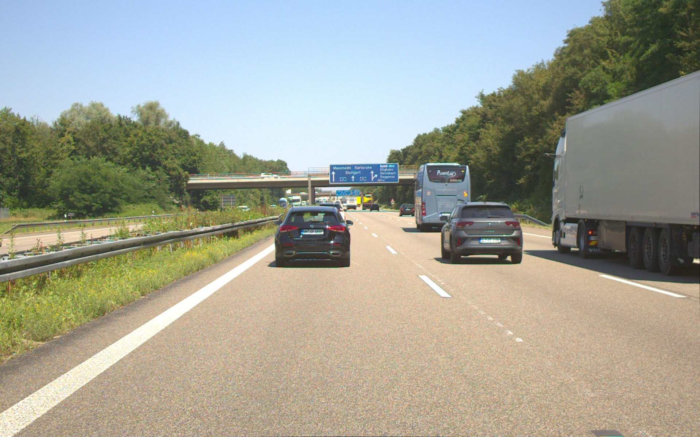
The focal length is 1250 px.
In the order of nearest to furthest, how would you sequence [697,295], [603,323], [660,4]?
[603,323] → [697,295] → [660,4]

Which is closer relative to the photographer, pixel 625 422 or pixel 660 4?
pixel 625 422

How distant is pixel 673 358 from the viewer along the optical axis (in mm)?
12282

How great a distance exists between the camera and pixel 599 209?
109 ft

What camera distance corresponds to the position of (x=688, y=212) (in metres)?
24.8

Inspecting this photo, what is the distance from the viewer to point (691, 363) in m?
12.0

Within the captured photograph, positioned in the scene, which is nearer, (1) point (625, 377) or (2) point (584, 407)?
(2) point (584, 407)

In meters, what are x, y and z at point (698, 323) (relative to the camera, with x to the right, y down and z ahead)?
(4.40, 1.37, 15.66)

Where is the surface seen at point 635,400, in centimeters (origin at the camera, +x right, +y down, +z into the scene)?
(225, 145, 978)

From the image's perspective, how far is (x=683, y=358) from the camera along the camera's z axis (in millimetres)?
12470

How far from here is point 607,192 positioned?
32.1 m

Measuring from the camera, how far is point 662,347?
13312 millimetres

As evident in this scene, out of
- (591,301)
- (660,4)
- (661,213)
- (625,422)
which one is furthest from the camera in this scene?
(660,4)

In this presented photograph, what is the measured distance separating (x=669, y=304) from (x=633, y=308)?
89 cm

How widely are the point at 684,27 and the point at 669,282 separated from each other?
4430cm

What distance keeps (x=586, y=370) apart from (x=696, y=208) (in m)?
13.6

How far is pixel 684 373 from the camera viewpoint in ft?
36.8

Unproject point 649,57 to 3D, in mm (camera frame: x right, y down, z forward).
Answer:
(16296, -8411, 67431)

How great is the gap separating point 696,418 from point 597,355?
3.51 metres

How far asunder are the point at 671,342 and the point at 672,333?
0.99 meters

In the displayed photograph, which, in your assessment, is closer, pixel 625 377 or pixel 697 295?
pixel 625 377

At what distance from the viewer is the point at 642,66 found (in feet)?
237

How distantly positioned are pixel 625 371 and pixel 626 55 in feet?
232
